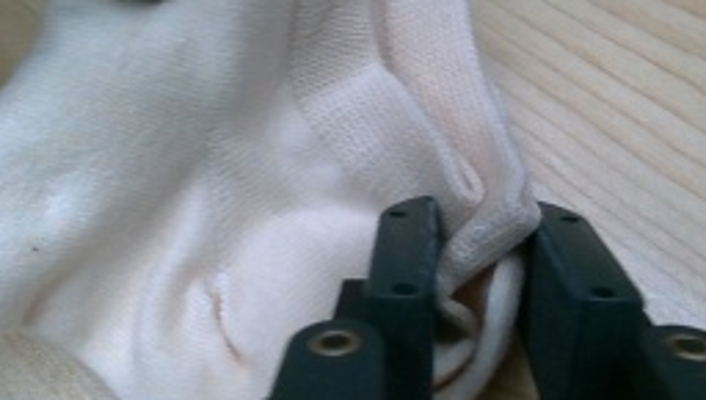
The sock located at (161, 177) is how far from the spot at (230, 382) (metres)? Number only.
0.033

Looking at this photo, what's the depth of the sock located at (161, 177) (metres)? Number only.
0.096

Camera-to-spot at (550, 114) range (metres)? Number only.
0.131

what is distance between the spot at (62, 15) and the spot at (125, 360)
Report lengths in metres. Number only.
0.051

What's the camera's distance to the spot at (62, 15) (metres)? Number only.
0.087

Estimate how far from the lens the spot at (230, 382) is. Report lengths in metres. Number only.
0.096

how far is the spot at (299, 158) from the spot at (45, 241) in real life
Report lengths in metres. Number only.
0.039

